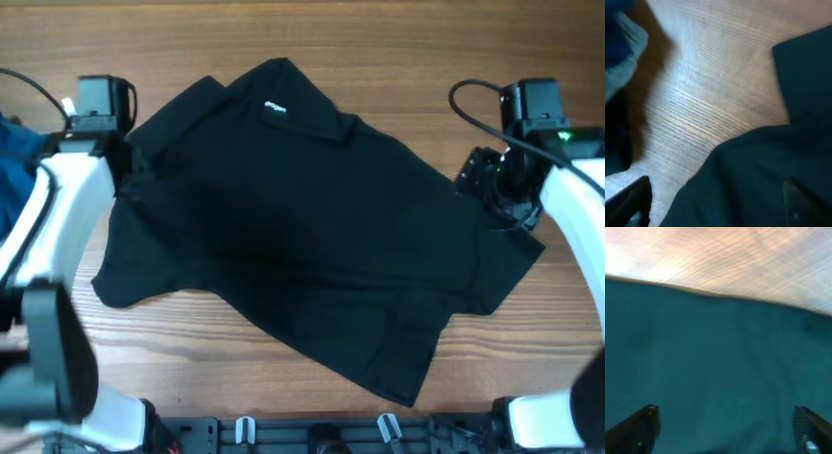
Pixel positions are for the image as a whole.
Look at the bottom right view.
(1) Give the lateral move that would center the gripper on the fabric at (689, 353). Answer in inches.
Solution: Left: 1.5 inches
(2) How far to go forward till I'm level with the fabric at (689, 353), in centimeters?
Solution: 10.9 centimeters
